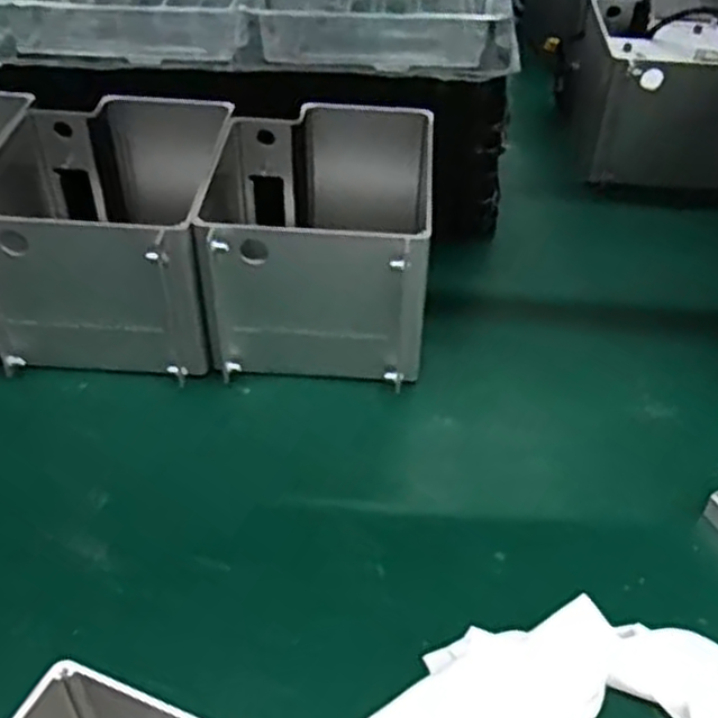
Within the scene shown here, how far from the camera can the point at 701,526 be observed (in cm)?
44.7

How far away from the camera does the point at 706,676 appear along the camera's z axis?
1.223 ft

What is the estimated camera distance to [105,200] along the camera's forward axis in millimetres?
603

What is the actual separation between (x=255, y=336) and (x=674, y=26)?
0.473 m

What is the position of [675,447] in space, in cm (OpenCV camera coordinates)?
(18.0, 5.1, 47.9)

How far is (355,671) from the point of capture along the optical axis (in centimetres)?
38.5

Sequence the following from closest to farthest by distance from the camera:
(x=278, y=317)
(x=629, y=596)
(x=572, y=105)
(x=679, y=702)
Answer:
(x=679, y=702) → (x=629, y=596) → (x=278, y=317) → (x=572, y=105)

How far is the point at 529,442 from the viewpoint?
48.4 centimetres

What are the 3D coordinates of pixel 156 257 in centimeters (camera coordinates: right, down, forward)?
(-10.7, -5.3, 46.2)

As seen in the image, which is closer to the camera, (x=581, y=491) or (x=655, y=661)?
(x=655, y=661)

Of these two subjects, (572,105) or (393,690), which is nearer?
(393,690)

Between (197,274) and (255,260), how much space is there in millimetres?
35

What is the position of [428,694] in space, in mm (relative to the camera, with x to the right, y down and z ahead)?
(31, 149, 372)

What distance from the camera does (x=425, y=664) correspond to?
38.6 centimetres

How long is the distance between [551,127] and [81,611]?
1.953 ft

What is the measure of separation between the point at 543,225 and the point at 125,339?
34.2 centimetres

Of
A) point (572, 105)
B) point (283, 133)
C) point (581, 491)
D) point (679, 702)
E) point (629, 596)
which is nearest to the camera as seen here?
point (679, 702)

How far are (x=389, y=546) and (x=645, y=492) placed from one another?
0.144 m

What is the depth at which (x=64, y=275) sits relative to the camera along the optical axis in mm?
491

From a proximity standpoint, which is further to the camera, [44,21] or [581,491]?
[44,21]

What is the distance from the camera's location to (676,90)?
2.121ft

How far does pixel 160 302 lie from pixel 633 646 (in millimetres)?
307

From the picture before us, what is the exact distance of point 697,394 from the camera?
1.669 ft
